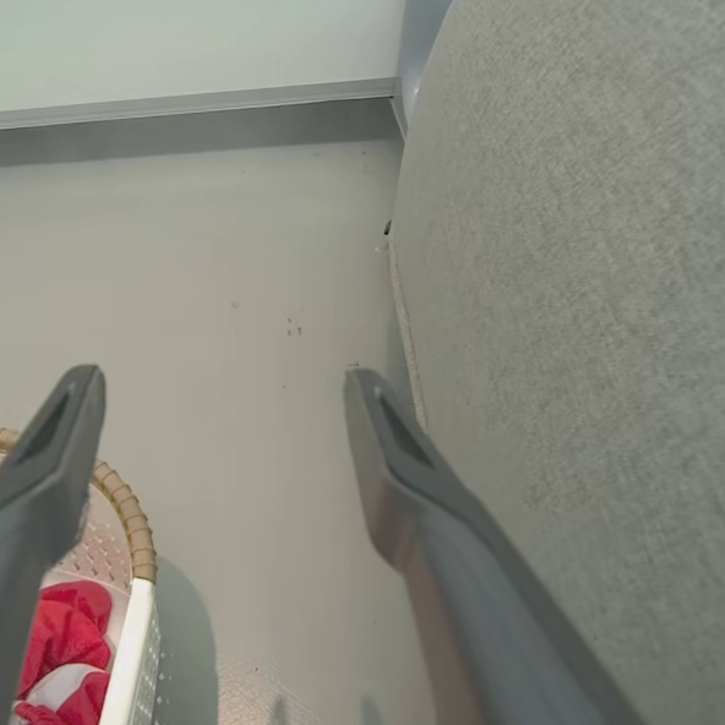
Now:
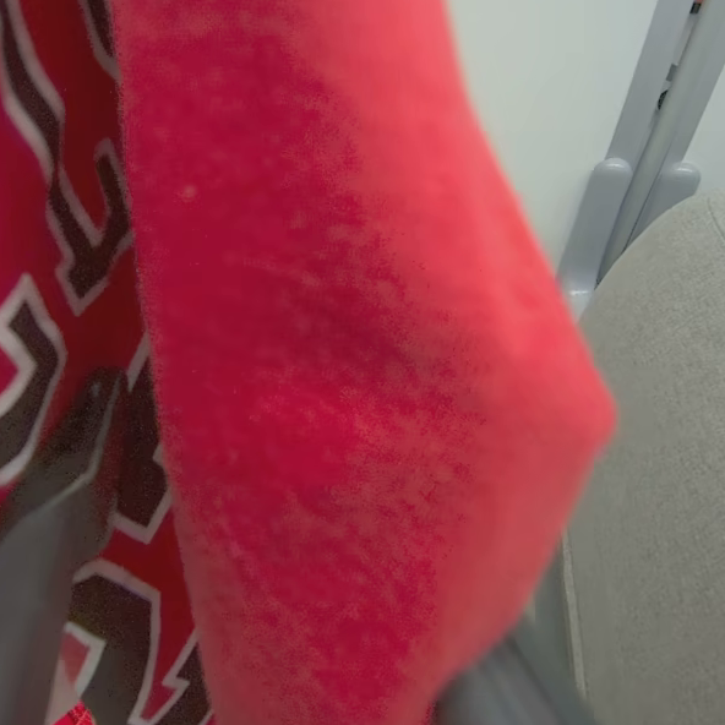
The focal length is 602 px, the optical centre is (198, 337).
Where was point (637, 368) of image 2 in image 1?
[487, 160]
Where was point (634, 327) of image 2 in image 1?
[478, 94]
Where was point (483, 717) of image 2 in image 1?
moved
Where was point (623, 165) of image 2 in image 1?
out of view
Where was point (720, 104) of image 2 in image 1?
out of view
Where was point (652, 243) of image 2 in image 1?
out of view
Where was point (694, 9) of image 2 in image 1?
out of view
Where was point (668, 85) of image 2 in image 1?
out of view
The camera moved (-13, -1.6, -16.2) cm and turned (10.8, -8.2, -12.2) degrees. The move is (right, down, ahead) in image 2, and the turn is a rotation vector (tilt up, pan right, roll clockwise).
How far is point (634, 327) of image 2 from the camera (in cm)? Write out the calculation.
Match in image 1: (478, 94)
Lens distortion: too large to triangulate
Depth ≈ 38.5 cm
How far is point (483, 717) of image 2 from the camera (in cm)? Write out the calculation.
Match in image 1: it moved, so can't triangulate
Depth ≈ 6.1 cm
